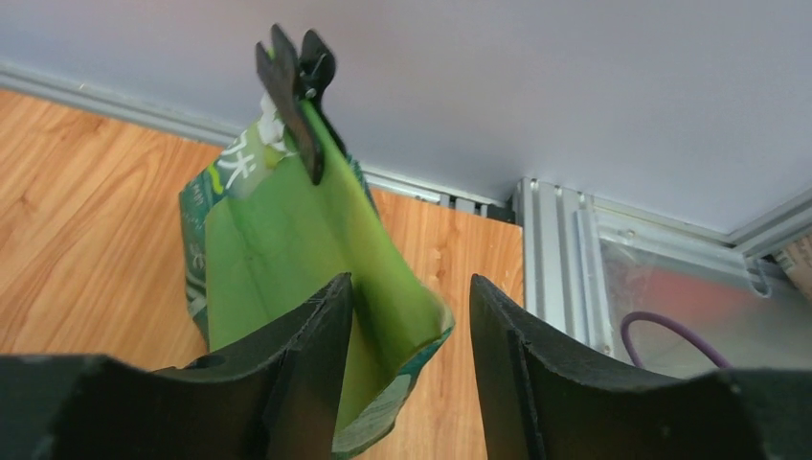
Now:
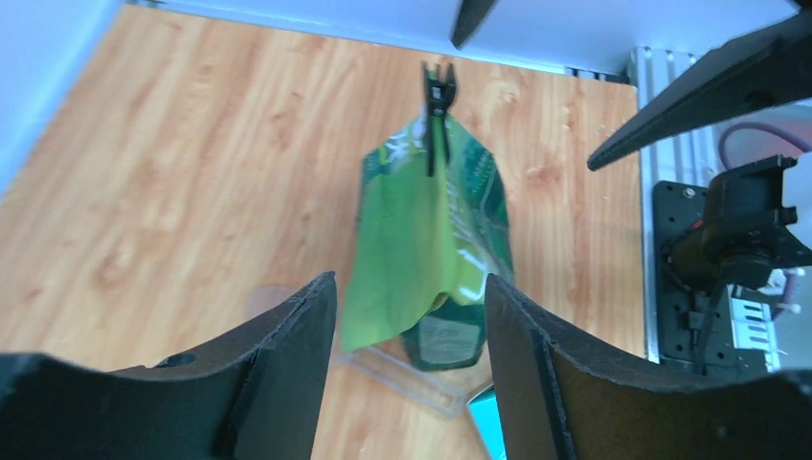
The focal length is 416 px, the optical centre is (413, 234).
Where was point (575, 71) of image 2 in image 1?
[452, 199]
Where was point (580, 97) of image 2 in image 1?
[455, 236]
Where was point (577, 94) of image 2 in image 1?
[452, 232]
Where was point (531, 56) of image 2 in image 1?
[403, 171]
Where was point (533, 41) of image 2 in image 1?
[405, 155]
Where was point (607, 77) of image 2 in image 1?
[490, 210]
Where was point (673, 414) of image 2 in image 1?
on the gripper
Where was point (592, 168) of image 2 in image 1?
moved
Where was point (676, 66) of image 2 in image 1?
[565, 204]
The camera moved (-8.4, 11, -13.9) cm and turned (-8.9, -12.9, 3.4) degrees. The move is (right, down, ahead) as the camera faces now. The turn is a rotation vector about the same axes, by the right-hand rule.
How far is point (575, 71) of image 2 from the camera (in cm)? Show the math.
In image 1: (452, 199)
Lens distortion: small
With the camera's turn undone = (452, 199) rotated by (8.9, 12.9, -3.4) degrees = (548, 124)
Shift in y = 124 − 71 = 53 px
Pixels from centre = 124 − 234 = -110 px
Depth = (focal length × move down − pixels from centre × move ahead) / shift = (416 × 11 − (-110) × (-13.9)) / 53 = (4576 − 1529) / 53 = 3047 / 53 = 57.5 cm
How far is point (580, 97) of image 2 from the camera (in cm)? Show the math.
In image 1: (455, 236)
Lens distortion: small
With the camera's turn undone = (455, 236) rotated by (8.9, 12.9, -3.4) degrees = (553, 164)
Shift in y = 164 − 97 = 67 px
Pixels from centre = 164 − 234 = -70 px
Depth = (focal length × move down − pixels from centre × move ahead) / shift = (416 × 11 − (-70) × (-13.9)) / 67 = (4576 − 973) / 67 = 3603 / 67 = 53.8 cm
